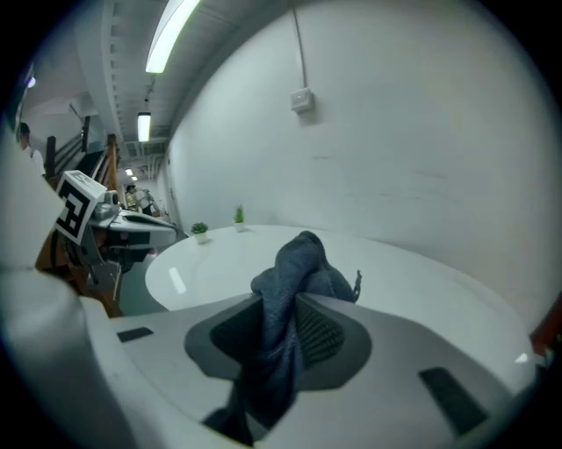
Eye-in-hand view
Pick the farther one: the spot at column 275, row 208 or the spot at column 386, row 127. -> spot at column 275, row 208
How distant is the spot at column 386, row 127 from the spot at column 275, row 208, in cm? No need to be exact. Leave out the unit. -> 62
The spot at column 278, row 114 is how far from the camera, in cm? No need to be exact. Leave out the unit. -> 55
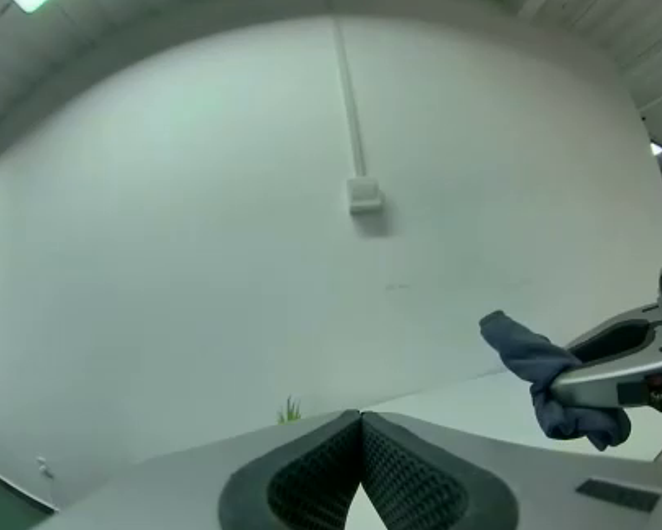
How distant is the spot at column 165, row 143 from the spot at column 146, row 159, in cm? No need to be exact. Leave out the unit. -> 9
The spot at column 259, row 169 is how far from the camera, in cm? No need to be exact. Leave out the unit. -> 71
